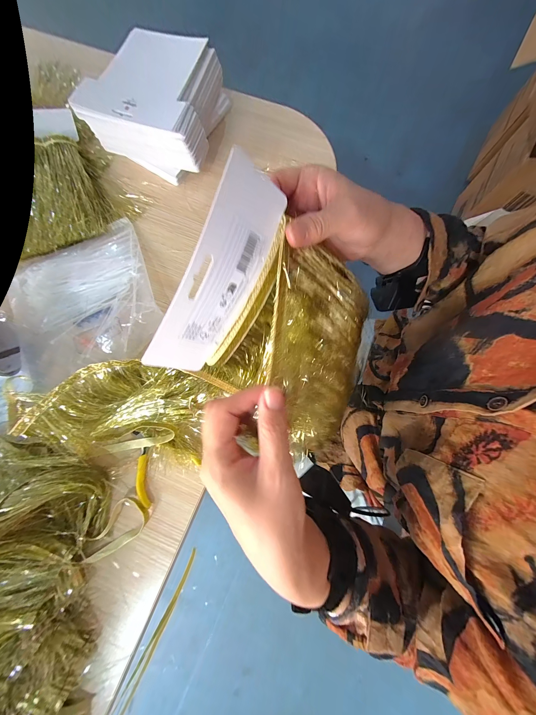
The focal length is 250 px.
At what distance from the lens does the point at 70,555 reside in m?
0.292

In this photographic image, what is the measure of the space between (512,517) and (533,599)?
1.65 inches

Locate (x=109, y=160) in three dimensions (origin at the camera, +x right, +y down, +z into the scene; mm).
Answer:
(-275, -341, 425)

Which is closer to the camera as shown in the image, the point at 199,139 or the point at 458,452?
the point at 458,452

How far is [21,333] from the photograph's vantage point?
1.166ft

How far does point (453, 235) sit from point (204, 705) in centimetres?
164.5

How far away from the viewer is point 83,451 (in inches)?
11.94

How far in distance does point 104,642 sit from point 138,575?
79 mm

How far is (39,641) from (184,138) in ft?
2.105

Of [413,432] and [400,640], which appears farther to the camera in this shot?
[413,432]

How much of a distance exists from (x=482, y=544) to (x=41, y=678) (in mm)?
453

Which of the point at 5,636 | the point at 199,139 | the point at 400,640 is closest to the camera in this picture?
the point at 400,640

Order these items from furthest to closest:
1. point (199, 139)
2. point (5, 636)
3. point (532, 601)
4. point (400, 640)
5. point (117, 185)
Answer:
1. point (117, 185)
2. point (199, 139)
3. point (5, 636)
4. point (400, 640)
5. point (532, 601)

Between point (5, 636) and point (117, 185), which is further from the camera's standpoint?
point (117, 185)

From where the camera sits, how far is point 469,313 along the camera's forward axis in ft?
0.824

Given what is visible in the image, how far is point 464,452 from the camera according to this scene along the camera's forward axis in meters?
0.201

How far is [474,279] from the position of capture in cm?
26.6

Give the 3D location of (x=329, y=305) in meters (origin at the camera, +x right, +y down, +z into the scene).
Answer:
(0.056, -0.047, 0.222)

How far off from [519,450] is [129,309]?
454 millimetres

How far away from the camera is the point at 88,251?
38.4 cm

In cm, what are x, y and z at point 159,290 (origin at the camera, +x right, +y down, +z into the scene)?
(-16.9, -10.4, 38.0)

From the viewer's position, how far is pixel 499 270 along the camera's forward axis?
0.786 ft

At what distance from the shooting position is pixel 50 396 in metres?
0.296
